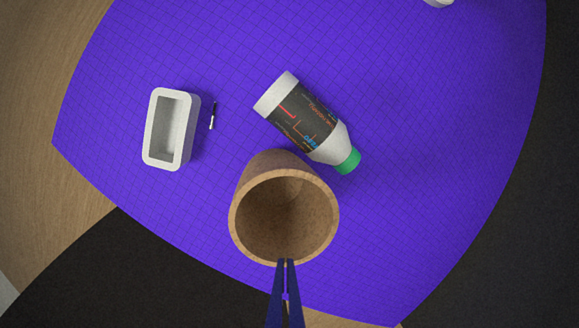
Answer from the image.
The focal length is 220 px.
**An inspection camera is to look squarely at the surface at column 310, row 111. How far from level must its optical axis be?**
74 deg.

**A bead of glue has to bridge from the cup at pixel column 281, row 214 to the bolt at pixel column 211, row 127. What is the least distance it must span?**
5 centimeters.

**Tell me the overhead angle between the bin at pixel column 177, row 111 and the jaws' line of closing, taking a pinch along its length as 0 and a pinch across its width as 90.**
76 deg.

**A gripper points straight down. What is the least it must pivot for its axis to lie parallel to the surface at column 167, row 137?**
90 deg.

